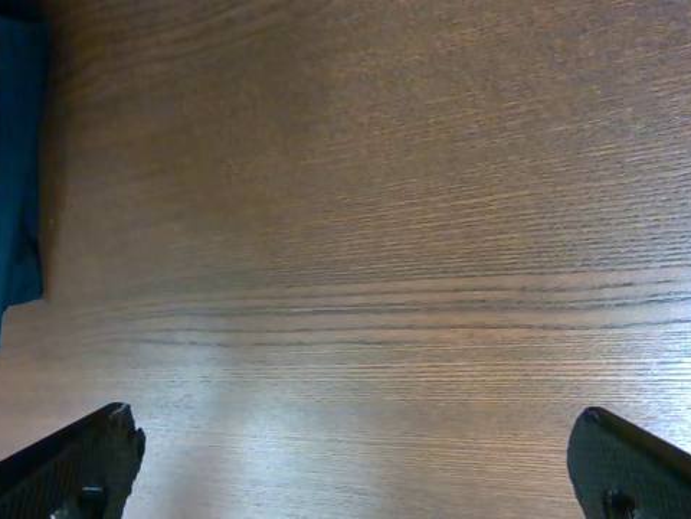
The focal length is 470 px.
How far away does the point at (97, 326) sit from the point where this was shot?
~0.342 m
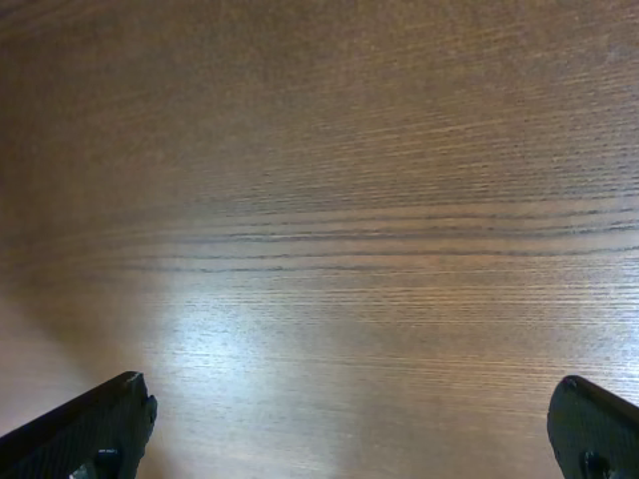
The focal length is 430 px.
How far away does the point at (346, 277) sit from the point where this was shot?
~0.258 m
